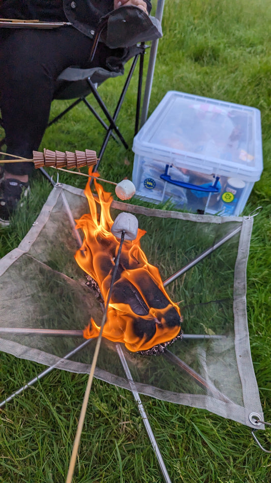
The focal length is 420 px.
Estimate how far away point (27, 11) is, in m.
1.041
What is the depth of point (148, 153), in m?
1.214
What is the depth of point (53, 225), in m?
0.910
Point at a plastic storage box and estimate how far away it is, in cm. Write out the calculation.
Position in the image: (199, 155)
Opposite edges: (134, 156), (262, 153)
Span in pixels = √((262 − 134)² + (156 − 153)²) = 128 px
Actual span ≈ 38.0 cm
Depth = focal length × actual span / span in pixels = 420 × 38.0 / 128 = 124.7 cm
